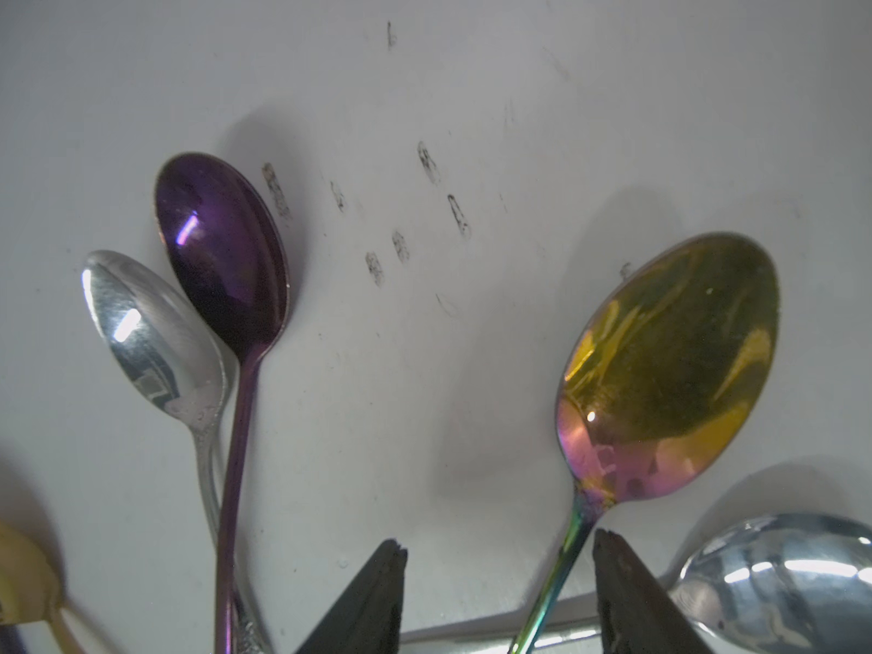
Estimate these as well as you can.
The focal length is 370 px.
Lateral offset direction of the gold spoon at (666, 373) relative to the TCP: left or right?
right

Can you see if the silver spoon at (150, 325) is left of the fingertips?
yes

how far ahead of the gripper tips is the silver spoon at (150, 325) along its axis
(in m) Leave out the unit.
0.031

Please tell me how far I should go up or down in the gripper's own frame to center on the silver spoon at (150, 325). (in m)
up: 0.045

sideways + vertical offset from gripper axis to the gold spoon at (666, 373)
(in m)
right: 0.042, up: 0.041

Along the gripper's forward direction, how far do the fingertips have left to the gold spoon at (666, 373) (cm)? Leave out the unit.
1.5

